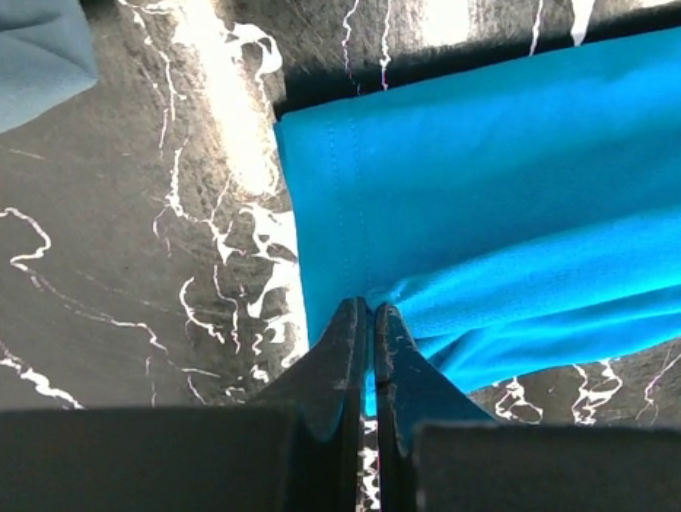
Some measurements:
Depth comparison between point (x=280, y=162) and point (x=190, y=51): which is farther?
Point (x=280, y=162).
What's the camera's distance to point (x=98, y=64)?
I'd estimate 0.167 m.
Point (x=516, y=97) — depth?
It's about 0.177 m away.
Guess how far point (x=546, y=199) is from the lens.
Estimated at 0.194 m.
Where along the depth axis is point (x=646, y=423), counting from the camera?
The depth is 0.352 m.
